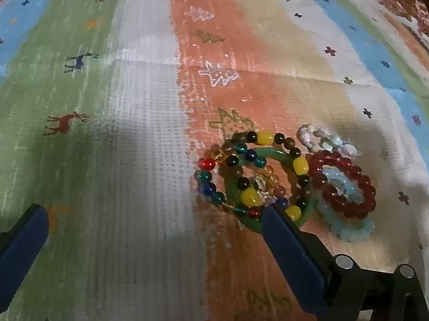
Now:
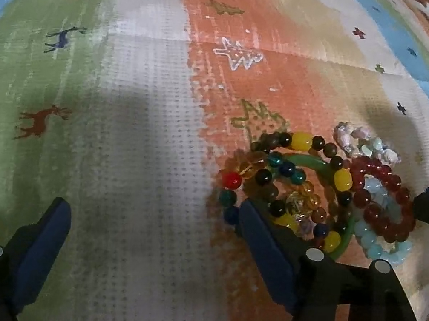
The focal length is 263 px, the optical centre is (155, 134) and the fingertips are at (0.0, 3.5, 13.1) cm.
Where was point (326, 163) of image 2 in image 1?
[287, 154]
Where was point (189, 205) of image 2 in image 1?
[176, 182]
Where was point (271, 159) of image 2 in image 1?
[237, 148]
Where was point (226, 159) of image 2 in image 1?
[205, 151]
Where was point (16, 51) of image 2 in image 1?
[41, 70]
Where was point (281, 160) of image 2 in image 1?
[245, 148]
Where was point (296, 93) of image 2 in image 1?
[263, 102]
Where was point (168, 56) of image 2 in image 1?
[161, 77]
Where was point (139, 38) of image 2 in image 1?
[139, 62]
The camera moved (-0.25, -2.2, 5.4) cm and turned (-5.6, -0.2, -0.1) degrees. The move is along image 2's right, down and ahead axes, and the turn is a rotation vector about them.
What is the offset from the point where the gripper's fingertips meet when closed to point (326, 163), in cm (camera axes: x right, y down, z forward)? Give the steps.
In image 1: (287, 154)
Lens distortion: too large to triangulate
Depth by eye ≈ 14.3 cm
Right of the camera ≈ 11.1 cm
Down from the camera ≈ 1.9 cm
From the fingertips = (right, down, depth) - fingertips = (11.1, 1.9, 14.3) - (0.0, 3.5, 13.1) = (11.1, -1.6, 1.2) cm
Between the fingers? no
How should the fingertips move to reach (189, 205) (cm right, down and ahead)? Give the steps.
In image 1: (176, 182)
Lens distortion: small
Without the rotation = (176, 182) rotated by (5.6, 0.2, 0.1) degrees = (177, 156)
Disparity in y = 156 - 205 = -49 px
Pixels from centre = 156 - 134 = 22 px
Depth = (focal length · move down - pixels from centre · move ahead) / disparity = (263 · (-2.2) - 22 · 5.4) / (-49) = (-578.6 - 118.8) / (-49) = -697.4 / (-49) = 14.2 cm
Right of the camera ≈ 1.9 cm
Down from the camera ≈ 4.0 cm
From the fingertips = (right, down, depth) - fingertips = (1.9, 4.0, 14.2) - (0.0, 3.5, 13.1) = (1.9, 0.5, 1.1) cm
Between the fingers? maybe
